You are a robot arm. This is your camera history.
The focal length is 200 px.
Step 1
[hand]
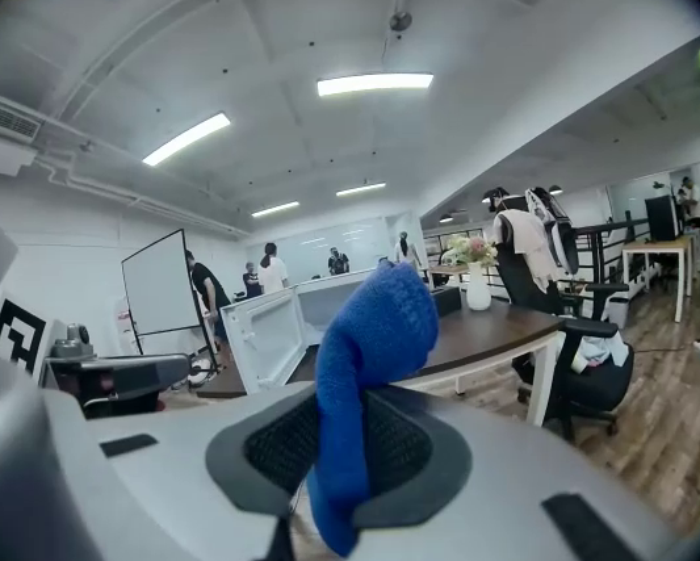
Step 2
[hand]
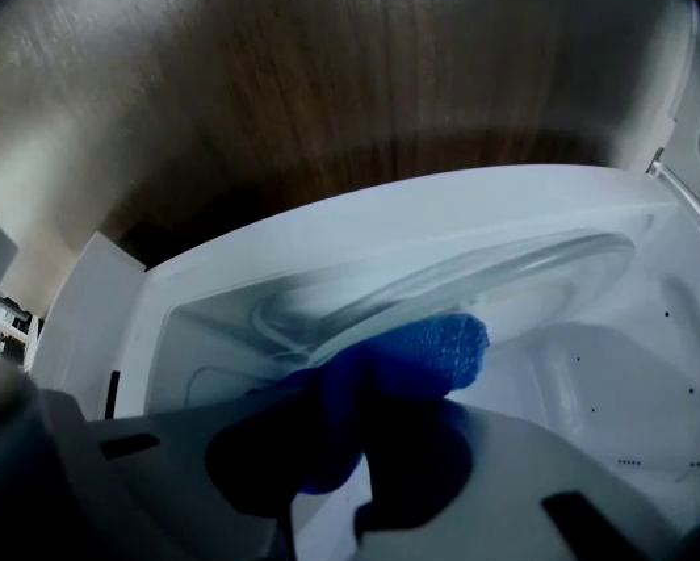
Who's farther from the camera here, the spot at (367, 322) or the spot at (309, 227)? That would be the spot at (367, 322).
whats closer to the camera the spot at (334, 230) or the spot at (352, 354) The spot at (334, 230) is in front.
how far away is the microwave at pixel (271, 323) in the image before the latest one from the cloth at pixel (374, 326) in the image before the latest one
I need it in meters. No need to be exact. Around 0.5 meters.
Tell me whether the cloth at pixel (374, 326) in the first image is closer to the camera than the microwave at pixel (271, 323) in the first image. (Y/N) Y
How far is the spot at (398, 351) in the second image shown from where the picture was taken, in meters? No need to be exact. 0.1 meters, roughly.
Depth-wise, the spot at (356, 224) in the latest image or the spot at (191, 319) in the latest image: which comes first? The spot at (356, 224) in the latest image, it seems.
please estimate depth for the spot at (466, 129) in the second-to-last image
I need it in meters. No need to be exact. Depth: 2.7 meters.
